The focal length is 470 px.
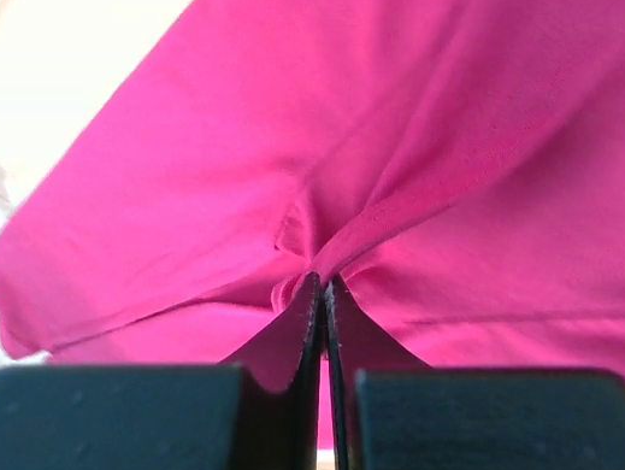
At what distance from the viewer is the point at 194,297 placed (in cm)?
27.0

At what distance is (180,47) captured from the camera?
0.19 m

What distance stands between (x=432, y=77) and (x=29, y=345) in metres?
0.47

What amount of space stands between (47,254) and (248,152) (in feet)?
0.78

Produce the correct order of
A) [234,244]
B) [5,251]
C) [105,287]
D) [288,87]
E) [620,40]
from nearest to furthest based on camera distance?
[620,40]
[288,87]
[234,244]
[105,287]
[5,251]

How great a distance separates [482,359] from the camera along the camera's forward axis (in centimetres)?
17.7

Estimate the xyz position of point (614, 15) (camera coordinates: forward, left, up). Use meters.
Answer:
(0.109, -0.074, 0.054)

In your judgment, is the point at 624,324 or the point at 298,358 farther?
the point at 624,324

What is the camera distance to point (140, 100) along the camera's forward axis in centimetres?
21.8

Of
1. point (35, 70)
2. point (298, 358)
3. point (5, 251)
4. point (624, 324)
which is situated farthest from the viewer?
point (5, 251)

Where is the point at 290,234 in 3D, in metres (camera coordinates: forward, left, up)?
(0.198, 0.009, 0.000)

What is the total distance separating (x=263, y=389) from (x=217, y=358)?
0.26 m

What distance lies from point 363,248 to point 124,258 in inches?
7.04

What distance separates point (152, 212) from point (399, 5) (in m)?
0.17

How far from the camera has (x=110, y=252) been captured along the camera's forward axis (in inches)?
11.71

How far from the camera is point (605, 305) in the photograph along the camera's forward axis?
14.3 centimetres

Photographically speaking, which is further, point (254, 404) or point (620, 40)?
point (620, 40)

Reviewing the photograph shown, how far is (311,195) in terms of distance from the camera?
183 millimetres

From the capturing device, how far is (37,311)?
418 millimetres

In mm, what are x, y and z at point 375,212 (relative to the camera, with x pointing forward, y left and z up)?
(169, -23, 8)

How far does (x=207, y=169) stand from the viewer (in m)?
0.21

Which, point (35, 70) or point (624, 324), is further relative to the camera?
point (35, 70)

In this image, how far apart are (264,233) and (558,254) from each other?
0.390 feet
